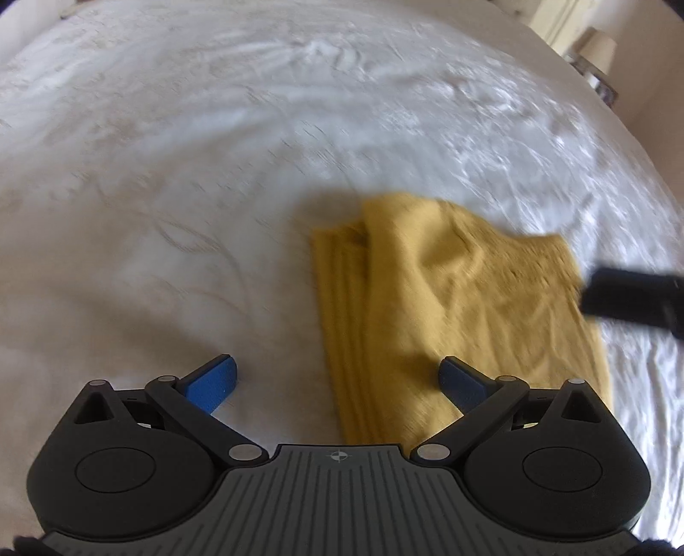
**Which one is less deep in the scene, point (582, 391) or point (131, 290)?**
Point (582, 391)

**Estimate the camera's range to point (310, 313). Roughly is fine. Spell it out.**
Sixteen centimetres

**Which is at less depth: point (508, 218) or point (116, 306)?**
Point (116, 306)

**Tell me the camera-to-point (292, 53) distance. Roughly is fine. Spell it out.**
Twenty-nine centimetres

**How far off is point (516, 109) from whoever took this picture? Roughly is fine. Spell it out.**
Thirty-eight centimetres

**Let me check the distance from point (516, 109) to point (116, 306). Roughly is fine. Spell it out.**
Fifty-five centimetres

